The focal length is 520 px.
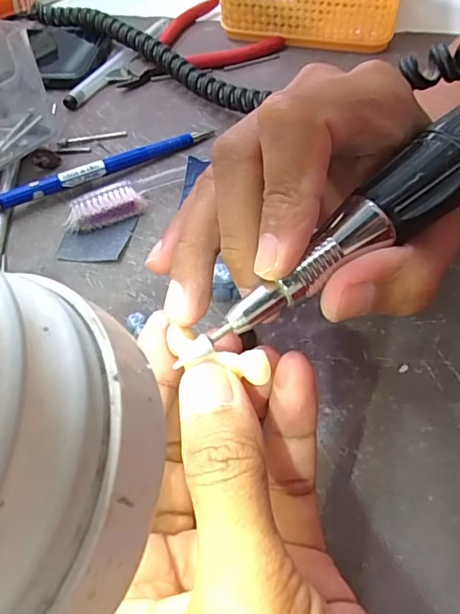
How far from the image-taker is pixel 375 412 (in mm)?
203

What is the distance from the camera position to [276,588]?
0.108 metres

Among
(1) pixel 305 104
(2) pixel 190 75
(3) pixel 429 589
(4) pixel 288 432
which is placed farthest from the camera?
(2) pixel 190 75

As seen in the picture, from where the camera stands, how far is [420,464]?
193mm

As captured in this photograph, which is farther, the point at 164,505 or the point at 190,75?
the point at 190,75

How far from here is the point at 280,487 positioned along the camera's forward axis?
155 mm

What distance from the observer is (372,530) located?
18.3 centimetres

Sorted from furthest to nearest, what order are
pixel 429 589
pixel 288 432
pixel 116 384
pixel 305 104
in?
pixel 429 589, pixel 288 432, pixel 305 104, pixel 116 384

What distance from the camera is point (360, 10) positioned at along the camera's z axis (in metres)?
0.325

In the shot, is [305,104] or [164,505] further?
[164,505]

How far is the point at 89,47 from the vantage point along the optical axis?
0.381 m

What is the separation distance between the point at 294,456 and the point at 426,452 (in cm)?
6.8

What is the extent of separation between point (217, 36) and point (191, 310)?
304mm

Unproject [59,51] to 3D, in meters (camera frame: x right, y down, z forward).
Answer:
(-0.135, -0.202, 0.390)

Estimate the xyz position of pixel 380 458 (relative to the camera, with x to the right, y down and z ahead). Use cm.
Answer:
(5.4, 5.3, 19.5)

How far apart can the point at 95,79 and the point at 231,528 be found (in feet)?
1.017

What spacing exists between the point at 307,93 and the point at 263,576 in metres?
0.111

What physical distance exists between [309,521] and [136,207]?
0.563 feet

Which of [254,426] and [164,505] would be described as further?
[164,505]

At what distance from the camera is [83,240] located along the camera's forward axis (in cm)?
26.1

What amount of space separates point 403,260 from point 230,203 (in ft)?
0.170

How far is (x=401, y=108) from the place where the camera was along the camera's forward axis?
0.497 ft

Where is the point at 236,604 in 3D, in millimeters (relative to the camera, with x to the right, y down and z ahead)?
(1, 55, 106)
